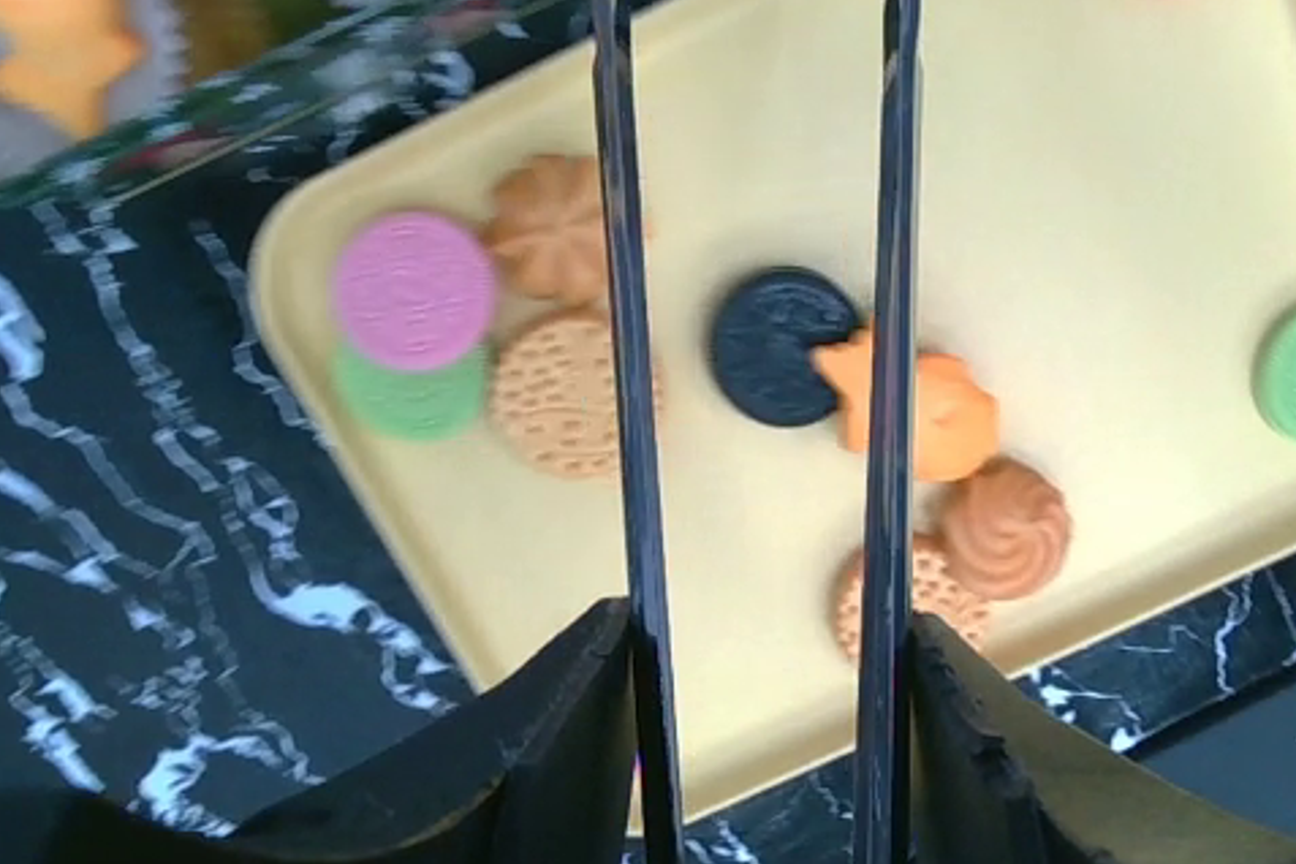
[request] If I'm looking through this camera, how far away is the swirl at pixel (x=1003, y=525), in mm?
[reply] Measured from the camera, the swirl at pixel (x=1003, y=525) is 311 mm away.
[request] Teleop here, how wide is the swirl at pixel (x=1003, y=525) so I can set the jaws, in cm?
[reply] The swirl at pixel (x=1003, y=525) measures 4.0 cm across.
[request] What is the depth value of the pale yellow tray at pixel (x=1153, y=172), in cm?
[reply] The pale yellow tray at pixel (x=1153, y=172) lies at roughly 30.5 cm from the camera.
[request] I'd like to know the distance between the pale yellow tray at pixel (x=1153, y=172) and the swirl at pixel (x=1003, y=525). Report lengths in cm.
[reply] Straight-line distance, the pale yellow tray at pixel (x=1153, y=172) to the swirl at pixel (x=1003, y=525): 11.1 cm.
